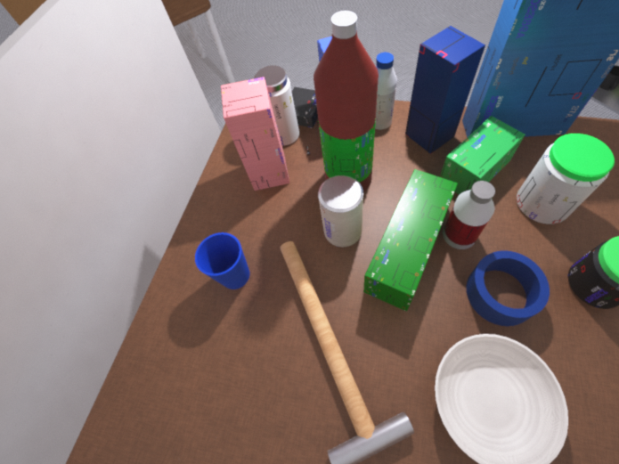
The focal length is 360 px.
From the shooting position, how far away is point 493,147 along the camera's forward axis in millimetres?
593

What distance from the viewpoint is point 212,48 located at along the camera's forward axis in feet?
6.933

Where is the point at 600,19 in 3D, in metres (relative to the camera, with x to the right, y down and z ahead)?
(0.406, -0.298, 0.475)

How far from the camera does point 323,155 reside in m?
0.601

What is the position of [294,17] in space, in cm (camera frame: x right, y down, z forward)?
(-9.5, -133.0, 218.2)

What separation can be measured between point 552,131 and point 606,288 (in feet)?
1.117

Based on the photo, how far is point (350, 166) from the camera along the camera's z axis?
22.96 inches

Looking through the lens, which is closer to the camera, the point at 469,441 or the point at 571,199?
the point at 469,441

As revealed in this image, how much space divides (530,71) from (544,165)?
160 mm

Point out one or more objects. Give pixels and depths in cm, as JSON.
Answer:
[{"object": "bottle", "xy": [385, 90], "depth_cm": 64.3}, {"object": "jar", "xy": [280, 101], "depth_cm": 63.5}, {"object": "box", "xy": [409, 240], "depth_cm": 52.7}]

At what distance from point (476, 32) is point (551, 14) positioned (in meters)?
1.785

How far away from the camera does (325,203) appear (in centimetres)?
51.6

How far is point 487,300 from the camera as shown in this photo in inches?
19.62

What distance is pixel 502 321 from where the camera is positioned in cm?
51.1

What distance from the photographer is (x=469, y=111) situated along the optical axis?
67.2 centimetres

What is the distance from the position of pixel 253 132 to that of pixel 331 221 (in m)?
0.186

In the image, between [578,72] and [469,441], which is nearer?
[469,441]

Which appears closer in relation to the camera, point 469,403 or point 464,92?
point 469,403
